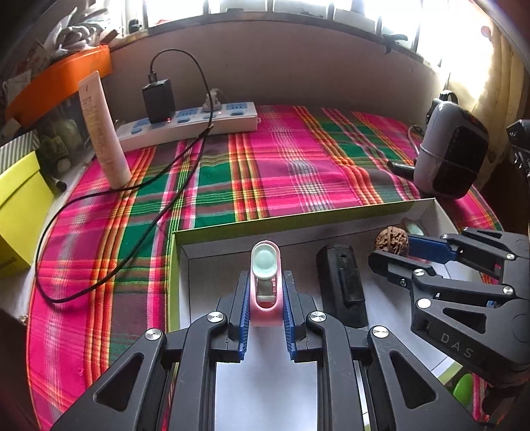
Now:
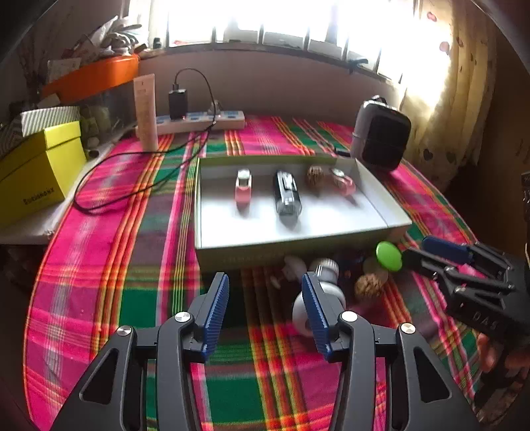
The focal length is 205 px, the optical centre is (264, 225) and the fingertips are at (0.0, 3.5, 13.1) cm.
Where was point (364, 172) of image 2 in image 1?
[444, 220]
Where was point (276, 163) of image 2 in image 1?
[321, 224]
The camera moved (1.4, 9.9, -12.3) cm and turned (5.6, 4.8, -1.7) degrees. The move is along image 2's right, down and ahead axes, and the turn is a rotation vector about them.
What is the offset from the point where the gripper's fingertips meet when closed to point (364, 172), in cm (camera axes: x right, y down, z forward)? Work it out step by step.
Same point in image 1: (444, 220)
Lens distortion: too large to triangulate
Depth by eye ≈ 27.9 cm
Right of the camera ≈ 15.2 cm
Down from the camera ≈ -8.0 cm
Offset = (right, down, depth) - fingertips = (15.2, -8.0, 27.9) - (0.0, 3.5, 13.1) = (15.2, -11.5, 14.8) cm
Between the fingers? no
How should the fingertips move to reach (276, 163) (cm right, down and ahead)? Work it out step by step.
Same point in image 1: (321, 224)
Lens distortion: small
Without the rotation = (321, 224) rotated by (-5.6, -4.8, 1.7) degrees = (303, 245)
Disparity in y = 245 - 163 = 82 px
Pixels from centre = 245 - 225 = 20 px
Depth = (focal length * move down - pixels from centre * move ahead) / disparity = (205 * 9.9 - 20 * (-12.3)) / 82 = (2029.5 - (-246)) / 82 = 2275.5 / 82 = 27.8 cm
Right of the camera ≈ 1.6 cm
Down from the camera ≈ -8.6 cm
Offset = (right, down, depth) - fingertips = (1.6, -8.6, 27.8) - (0.0, 3.5, 13.1) = (1.6, -12.1, 14.7) cm
Between the fingers? no
